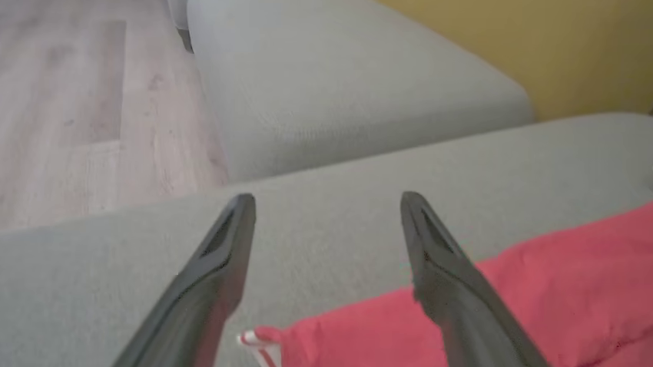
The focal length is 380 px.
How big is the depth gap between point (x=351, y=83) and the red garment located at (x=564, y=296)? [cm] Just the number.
37.7
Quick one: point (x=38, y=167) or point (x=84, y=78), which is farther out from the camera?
point (x=84, y=78)
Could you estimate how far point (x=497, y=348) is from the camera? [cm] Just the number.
6.2
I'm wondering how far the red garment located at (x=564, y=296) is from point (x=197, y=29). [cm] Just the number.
114.5
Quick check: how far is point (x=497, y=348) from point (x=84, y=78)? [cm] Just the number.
165.5
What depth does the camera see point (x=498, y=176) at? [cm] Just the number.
42.2
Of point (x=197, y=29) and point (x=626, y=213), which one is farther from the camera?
point (x=197, y=29)
